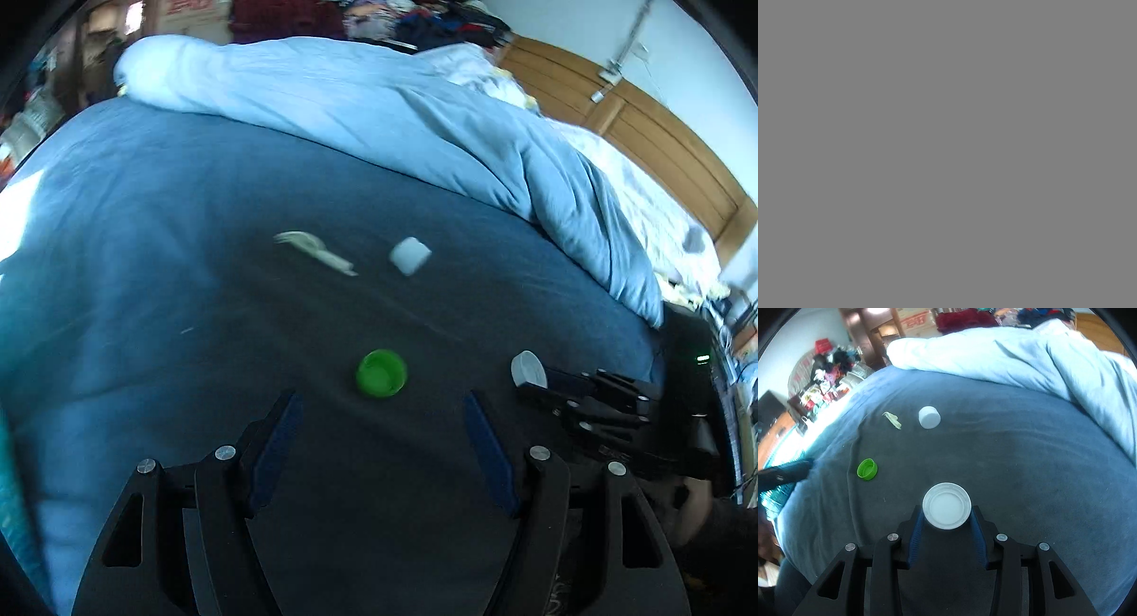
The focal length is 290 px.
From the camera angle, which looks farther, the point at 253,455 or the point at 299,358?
the point at 299,358

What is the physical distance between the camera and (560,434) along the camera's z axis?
0.16 m

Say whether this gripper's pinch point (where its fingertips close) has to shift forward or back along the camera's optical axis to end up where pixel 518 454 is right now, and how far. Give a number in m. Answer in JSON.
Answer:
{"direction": "back", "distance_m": 0.061}

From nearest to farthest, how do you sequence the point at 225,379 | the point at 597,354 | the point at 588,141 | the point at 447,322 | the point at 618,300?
the point at 225,379 < the point at 447,322 < the point at 597,354 < the point at 618,300 < the point at 588,141

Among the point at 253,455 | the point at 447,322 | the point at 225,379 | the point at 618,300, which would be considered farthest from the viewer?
the point at 618,300

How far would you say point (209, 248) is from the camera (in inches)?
7.02

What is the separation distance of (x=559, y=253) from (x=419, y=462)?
0.33 meters

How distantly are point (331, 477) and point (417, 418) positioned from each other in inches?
2.18

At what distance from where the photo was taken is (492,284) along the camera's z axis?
0.24m

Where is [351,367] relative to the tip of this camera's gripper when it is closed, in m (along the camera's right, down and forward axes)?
(-0.014, -0.009, 0.027)

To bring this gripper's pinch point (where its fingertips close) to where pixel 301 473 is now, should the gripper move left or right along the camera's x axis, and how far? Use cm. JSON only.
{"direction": "left", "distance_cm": 3.5}

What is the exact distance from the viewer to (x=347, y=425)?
138 millimetres

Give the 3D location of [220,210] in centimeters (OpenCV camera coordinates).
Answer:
(-13.1, -9.0, 20.3)

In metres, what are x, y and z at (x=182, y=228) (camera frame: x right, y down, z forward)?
(-0.154, -0.072, 0.183)

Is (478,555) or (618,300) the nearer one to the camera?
(478,555)

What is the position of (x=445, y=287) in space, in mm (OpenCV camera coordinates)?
(51, -25, 216)

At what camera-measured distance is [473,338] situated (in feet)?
0.64

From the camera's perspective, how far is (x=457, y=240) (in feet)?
0.86

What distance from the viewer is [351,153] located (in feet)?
1.08

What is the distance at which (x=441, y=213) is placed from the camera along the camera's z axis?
0.938ft

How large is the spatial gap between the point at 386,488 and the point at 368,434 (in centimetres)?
2.9

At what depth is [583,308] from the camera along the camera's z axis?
26.5cm

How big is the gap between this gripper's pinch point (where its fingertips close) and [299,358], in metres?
0.05

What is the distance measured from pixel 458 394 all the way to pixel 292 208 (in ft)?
0.64

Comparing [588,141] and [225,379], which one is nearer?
[225,379]

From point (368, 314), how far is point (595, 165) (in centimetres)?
52.3

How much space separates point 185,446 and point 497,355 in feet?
0.65
